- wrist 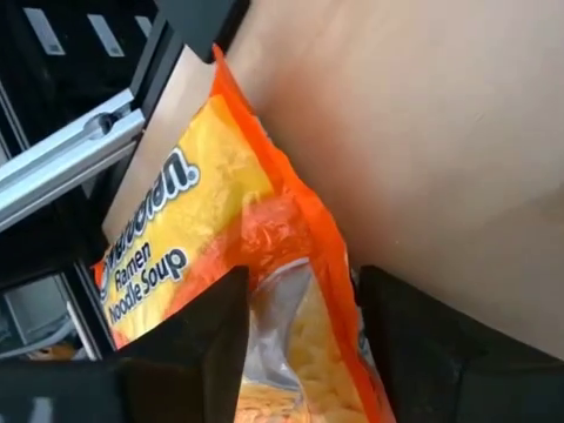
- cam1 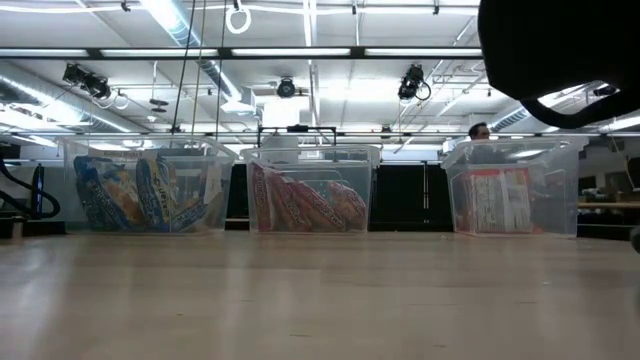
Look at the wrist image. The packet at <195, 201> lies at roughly 11.2 centimeters from the camera.
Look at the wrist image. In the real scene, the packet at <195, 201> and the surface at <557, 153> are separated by 8.7 centimeters, point to point.
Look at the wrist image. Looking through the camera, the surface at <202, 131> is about 10.7 centimeters away.
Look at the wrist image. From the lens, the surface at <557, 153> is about 6.5 centimeters away.
